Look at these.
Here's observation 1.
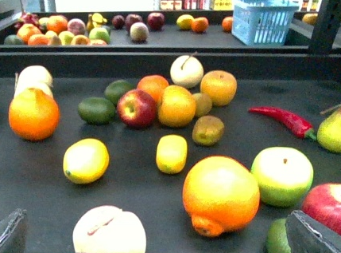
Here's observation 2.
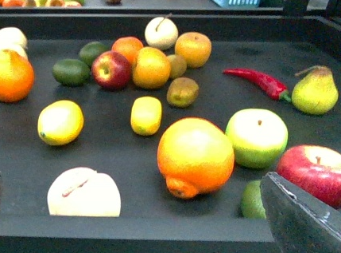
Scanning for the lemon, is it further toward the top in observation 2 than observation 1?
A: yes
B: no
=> A
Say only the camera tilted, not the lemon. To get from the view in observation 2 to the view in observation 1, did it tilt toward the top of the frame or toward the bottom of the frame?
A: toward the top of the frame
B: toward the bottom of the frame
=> A
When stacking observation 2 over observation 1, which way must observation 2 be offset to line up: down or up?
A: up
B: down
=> B
